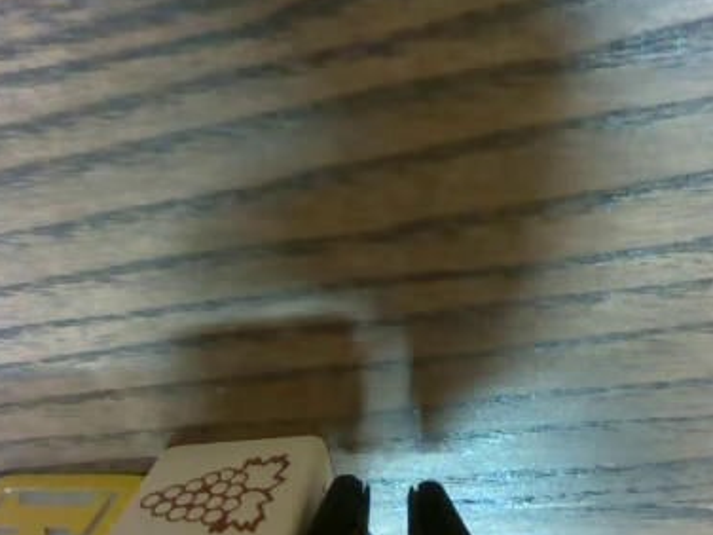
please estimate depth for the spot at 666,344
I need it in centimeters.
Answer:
9.1 cm
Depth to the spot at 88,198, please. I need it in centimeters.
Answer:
9.5 cm
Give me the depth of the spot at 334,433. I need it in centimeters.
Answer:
10.5 cm
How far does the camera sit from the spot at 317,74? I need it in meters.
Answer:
0.084 m
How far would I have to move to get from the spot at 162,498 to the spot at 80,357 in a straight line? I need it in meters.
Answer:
0.027 m
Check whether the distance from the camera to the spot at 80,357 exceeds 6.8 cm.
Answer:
Yes
